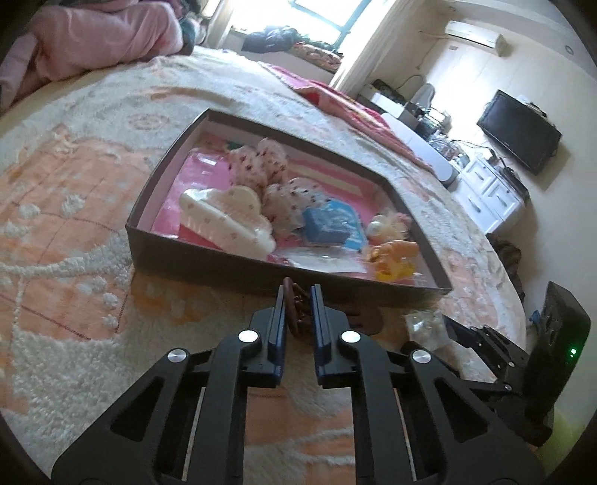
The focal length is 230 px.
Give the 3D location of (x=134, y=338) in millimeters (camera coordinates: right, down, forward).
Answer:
(-87, 54, 91)

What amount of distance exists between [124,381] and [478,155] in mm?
2058

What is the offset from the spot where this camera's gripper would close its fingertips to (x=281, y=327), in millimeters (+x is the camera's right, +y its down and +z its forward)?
(-6, 0, -46)

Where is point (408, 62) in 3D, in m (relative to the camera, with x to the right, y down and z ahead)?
(1.487, -2.358, 2.153)

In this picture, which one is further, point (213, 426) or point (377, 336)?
point (377, 336)

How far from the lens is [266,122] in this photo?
39.5 cm

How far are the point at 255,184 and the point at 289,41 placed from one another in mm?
2776

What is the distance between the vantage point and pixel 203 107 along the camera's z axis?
0.34m

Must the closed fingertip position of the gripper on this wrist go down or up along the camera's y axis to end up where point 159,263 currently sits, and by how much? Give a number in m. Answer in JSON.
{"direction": "up", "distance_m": 0.020}

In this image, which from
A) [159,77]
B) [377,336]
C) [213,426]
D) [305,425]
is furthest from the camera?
[159,77]

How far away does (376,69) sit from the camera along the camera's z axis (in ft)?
7.41

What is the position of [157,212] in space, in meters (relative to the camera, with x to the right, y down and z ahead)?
(-0.107, -0.019, 0.151)

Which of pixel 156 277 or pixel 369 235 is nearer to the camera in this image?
pixel 156 277

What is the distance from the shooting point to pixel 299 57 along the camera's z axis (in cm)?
207.2

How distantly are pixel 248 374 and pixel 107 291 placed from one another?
10.4cm

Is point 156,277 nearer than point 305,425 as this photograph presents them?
No

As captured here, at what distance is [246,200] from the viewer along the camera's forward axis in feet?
0.53

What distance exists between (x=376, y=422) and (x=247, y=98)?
1.890 feet

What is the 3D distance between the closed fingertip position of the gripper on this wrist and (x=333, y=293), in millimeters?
36

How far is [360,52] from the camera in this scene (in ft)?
6.46

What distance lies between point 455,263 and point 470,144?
6.516ft

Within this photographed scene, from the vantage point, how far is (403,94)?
2.43 meters

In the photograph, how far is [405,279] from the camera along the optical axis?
0.766 ft

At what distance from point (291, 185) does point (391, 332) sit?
0.549 feet

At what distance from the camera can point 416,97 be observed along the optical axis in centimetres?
225.7

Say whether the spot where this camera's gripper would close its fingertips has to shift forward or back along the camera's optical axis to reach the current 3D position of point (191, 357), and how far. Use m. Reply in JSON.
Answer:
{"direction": "back", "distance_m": 0.066}

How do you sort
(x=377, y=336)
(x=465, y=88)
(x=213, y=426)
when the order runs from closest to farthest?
1. (x=213, y=426)
2. (x=377, y=336)
3. (x=465, y=88)
